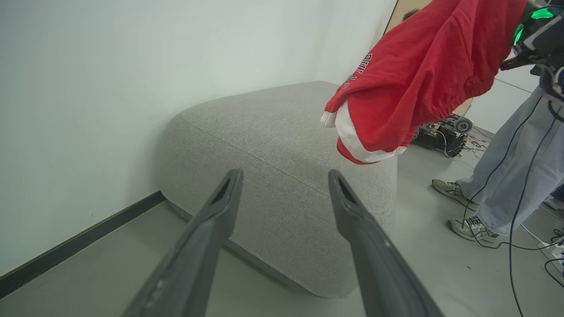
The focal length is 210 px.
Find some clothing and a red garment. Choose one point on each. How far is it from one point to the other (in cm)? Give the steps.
Clothing: pixel (498, 197), depth ≈ 89.3 cm
Red garment: pixel (429, 67), depth ≈ 22.9 cm
Difference in the image plane ≈ 81.3 cm
Depth difference = 89.3 - 22.9 = 66.4 cm
Distance = √(difference in the image plane² + depth difference²) = √(81.3² + 66.4²) = 105.0 cm
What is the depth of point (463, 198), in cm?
117.3
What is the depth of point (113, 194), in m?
0.490
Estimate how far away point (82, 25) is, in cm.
30.1
